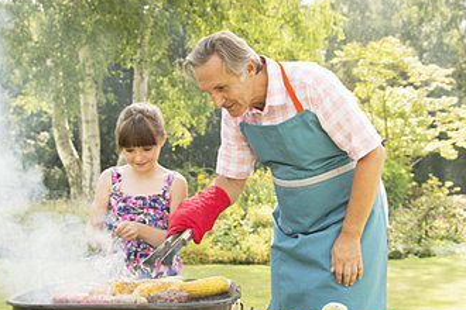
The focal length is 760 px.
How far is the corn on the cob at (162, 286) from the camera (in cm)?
197.5
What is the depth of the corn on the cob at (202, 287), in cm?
198.3
